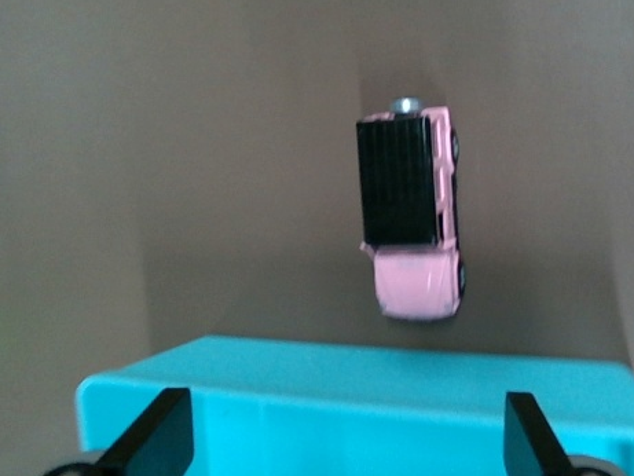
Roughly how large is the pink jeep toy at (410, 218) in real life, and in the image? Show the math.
Actual size ≈ 13.0 cm
Edges: (404, 98), (416, 318)
Size in pixels = √((416 - 404)² + (318 - 98)²) = 220 px
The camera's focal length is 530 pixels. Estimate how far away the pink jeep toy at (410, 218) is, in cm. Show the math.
Distance = focal length · actual size / size in pixels = 530 · 13.0 / 220 = 31.3 cm
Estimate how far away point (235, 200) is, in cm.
37.2
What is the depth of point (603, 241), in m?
0.308
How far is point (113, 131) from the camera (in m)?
0.396
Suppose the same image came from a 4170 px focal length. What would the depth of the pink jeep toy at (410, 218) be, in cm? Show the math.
Distance = focal length · actual size / size in pixels = 4170 · 13.0 / 220 = 246.4 cm
